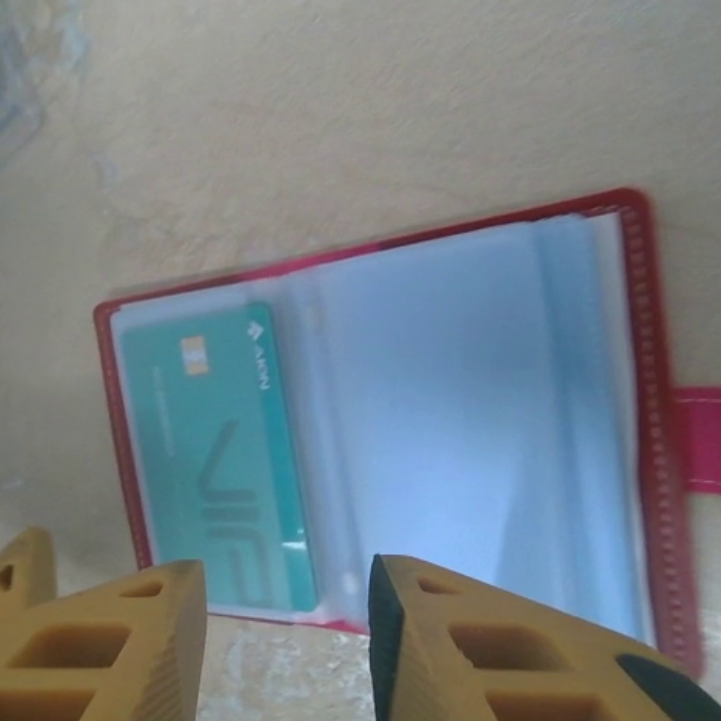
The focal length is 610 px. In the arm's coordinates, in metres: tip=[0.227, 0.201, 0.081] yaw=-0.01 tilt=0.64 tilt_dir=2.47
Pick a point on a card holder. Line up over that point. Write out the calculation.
Card holder: at (446, 432)
Where the gripper would land: (425, 483)
Error right in the image ≈ 0.005 m
Error up in the image ≈ 0.013 m
Image right, in the arm's axes = (cos(yaw), sin(yaw)) = (cos(-0.01), sin(-0.01)) = (1.000, -0.010)
Image up, in the arm's axes = (-sin(yaw), cos(yaw)) = (0.010, 1.000)
Move = error right · image right + error up · image up = 0.005 · (1.000, -0.010) + 0.013 · (0.010, 1.000) = (0.005, 0.013) m
Goal = tip + move = (0.227, 0.201) + (0.005, 0.013) = (0.232, 0.214) m
Distance to move = √(0.005² + 0.013²) = 0.014 m
Lined up to begin with (within 0.02 m)? 0.014 < 0.02, so yes
